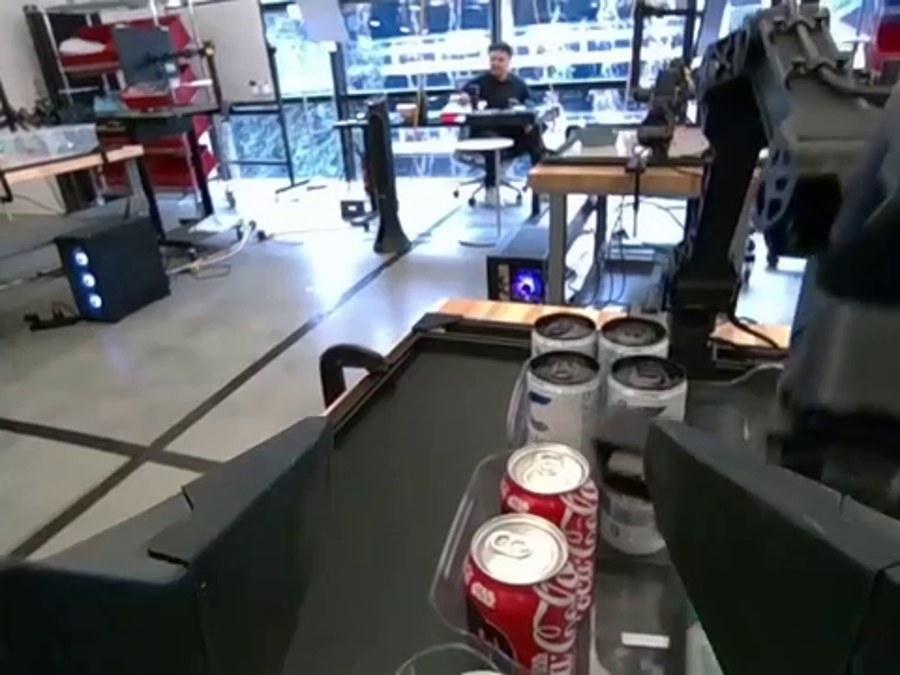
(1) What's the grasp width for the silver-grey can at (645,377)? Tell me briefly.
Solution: roughly 0.056 m
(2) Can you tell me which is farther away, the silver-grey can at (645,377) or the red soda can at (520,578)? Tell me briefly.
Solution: I think the silver-grey can.
